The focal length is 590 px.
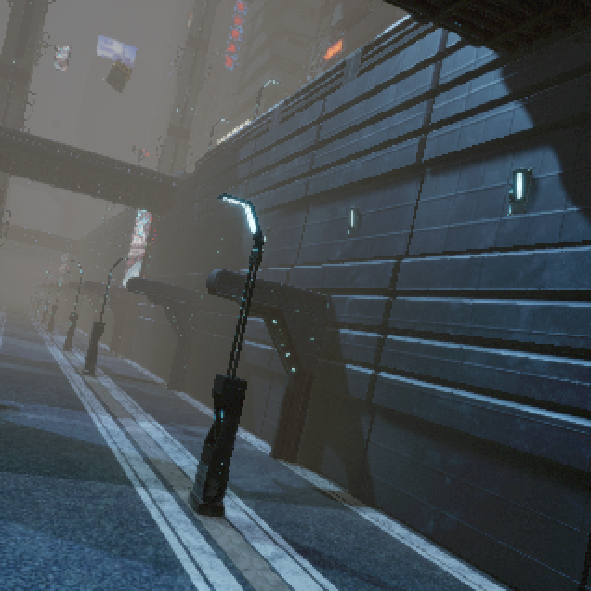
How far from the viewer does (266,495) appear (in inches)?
503

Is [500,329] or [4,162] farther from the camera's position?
[4,162]

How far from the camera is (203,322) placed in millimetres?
27450

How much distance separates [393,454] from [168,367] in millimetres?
20191

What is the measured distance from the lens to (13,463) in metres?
10.6

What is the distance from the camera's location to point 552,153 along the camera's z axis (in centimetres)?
1205

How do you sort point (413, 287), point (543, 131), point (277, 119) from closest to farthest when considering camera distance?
point (543, 131), point (413, 287), point (277, 119)

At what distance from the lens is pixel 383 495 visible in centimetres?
1388

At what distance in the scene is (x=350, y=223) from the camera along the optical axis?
1782cm

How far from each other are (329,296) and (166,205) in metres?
23.1

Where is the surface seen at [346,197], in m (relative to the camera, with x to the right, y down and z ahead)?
(1.42, -2.91, 18.58)

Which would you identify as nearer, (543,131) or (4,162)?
(543,131)

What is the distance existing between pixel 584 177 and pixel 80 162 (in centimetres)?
3033

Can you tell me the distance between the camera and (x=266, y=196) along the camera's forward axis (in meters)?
23.9

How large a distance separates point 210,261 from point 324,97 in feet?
33.1

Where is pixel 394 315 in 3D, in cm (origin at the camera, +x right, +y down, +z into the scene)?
(229, 51, 1476)

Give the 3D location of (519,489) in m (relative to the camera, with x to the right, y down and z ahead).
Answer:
(3.81, 3.41, 10.83)

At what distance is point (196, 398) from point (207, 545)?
18.1 meters

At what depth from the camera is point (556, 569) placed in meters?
9.89

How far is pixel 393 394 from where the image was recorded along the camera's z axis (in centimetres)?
1410

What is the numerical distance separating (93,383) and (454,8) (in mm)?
18814

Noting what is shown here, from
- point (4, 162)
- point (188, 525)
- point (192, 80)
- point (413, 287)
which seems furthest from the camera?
point (192, 80)

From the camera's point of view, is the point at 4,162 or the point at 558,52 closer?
the point at 558,52
